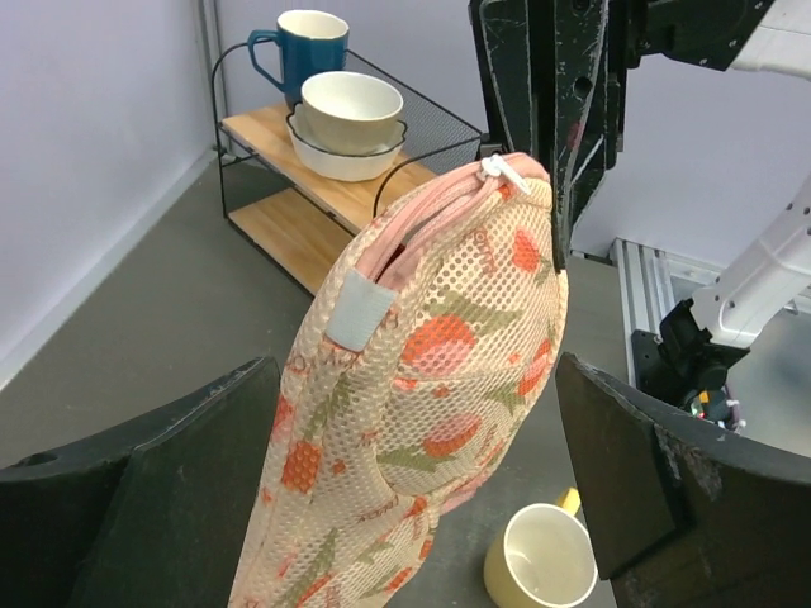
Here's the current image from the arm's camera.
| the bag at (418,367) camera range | 6.8 inches |
